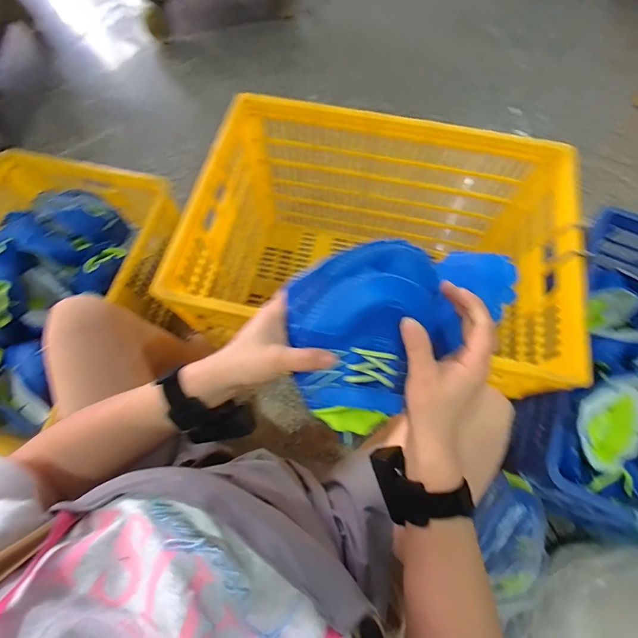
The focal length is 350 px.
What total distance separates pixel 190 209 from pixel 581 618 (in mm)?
954

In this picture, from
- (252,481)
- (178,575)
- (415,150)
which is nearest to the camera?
(178,575)

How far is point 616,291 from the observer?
72.5cm

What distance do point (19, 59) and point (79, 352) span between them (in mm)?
1521

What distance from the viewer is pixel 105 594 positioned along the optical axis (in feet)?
0.582

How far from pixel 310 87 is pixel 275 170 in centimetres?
84.0

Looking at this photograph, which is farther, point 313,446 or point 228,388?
point 313,446

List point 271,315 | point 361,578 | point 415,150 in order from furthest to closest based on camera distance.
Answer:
point 415,150
point 361,578
point 271,315

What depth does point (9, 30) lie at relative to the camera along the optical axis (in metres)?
1.217

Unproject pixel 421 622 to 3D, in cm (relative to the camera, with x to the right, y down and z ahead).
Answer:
(8.6, 25.4, 29.2)

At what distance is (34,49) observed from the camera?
1.380m

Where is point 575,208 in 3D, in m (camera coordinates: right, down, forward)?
(0.456, -0.196, 0.619)

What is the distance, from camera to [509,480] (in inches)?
25.39

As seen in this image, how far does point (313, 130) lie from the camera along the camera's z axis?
1290 mm

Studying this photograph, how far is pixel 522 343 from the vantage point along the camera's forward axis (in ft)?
2.220

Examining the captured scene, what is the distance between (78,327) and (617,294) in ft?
3.269

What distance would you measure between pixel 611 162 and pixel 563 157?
90.2 cm

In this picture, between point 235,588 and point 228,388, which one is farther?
point 228,388

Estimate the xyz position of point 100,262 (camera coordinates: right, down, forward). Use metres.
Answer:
(-0.445, -0.116, 0.709)

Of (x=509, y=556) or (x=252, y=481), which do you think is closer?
(x=252, y=481)

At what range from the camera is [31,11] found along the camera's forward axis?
4.921 feet

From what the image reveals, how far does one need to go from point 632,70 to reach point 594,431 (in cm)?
153.0

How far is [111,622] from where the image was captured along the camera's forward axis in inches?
6.59
